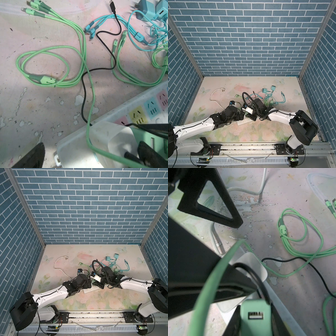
Question: Work out how far the gripper fingertips are from the power strip at column 126, row 110. (Unit: mm) Reply in plain English.
Answer: Something like 100 mm.

